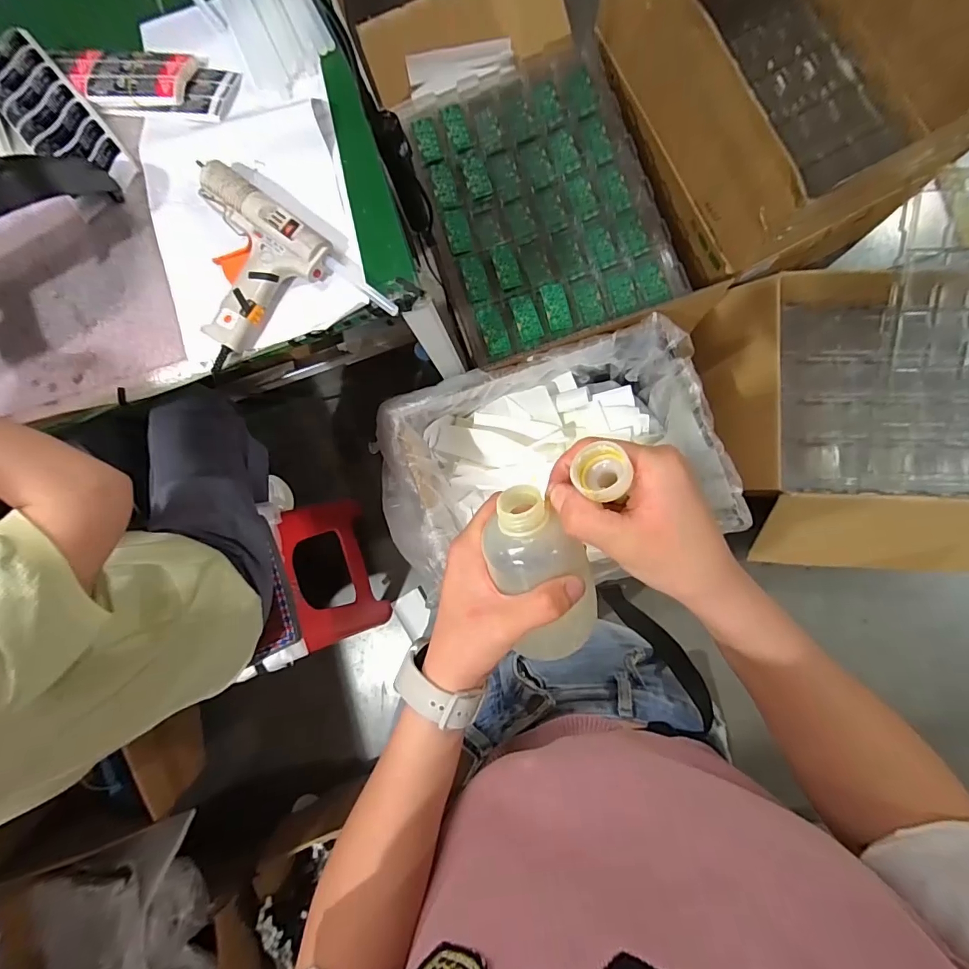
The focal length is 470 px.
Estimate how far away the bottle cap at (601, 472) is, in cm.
24.7
